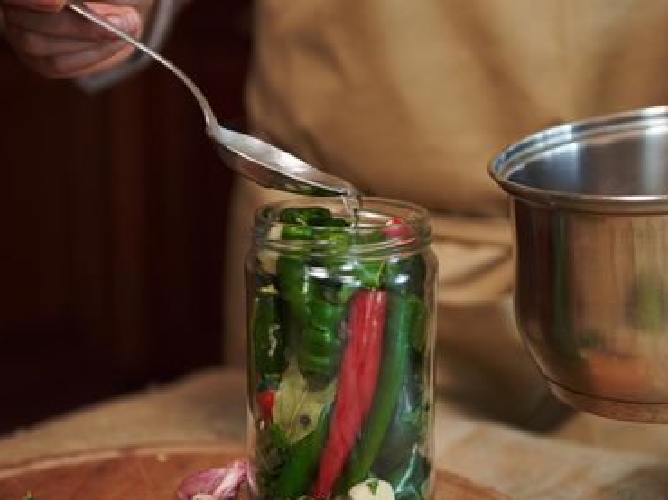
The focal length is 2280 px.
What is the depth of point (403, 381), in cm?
103.1
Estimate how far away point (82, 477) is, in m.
1.139
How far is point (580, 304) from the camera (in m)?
0.981
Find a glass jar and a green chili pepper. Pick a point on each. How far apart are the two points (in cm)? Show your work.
Glass jar: pixel (340, 370), depth: about 101.2 cm
Green chili pepper: pixel (383, 387), depth: about 102.2 cm
Gap in the image plane: about 2.0 cm
Depth gap = 102.2 - 101.2 = 1.0 cm
Total distance = sqrt(gap in the image plane^2 + depth gap^2) = sqrt(2.0^2 + 1.0^2) = 2.2 cm
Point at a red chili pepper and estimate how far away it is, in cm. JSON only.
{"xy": [352, 383], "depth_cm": 101.5}
